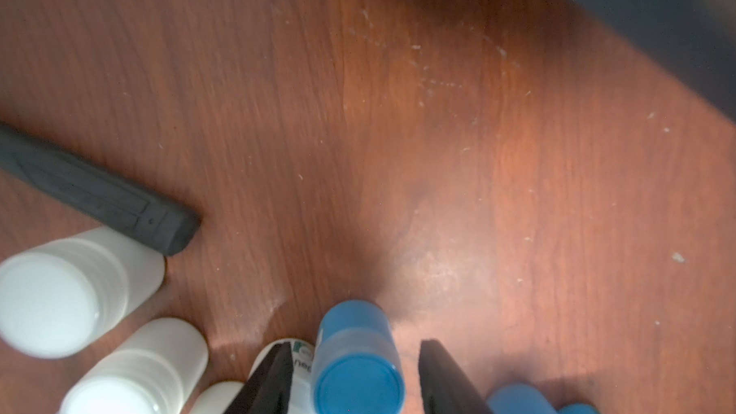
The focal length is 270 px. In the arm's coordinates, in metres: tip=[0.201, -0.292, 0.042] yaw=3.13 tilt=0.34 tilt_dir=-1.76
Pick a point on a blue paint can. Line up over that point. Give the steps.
Blue paint can: at (357, 380)
Spot straight below the gripper: (358, 350)
Offset right in the picture ~ -0.001 m
Offset up in the picture ~ -0.007 m
Picture right, in the arm's axes = (cos(yaw), sin(yaw)) = (cos(3.13), sin(3.13)) = (-1.000, 0.012)
Picture up, in the arm's axes = (-sin(yaw), cos(yaw)) = (-0.012, -1.000)
Move = offset right * picture right + offset up * picture up = -0.001 * (-1.000, 0.012) + (-0.007) * (-0.012, -1.000) = (0.001, 0.007) m
Goal = tip + move = (0.201, -0.292) + (0.001, 0.007) = (0.202, -0.285) m
Length of the move = sqrt(0.001**2 + 0.007**2) = 0.007 m
Lined up before moving (within 0.02 m)? 0.007 < 0.02, so yes
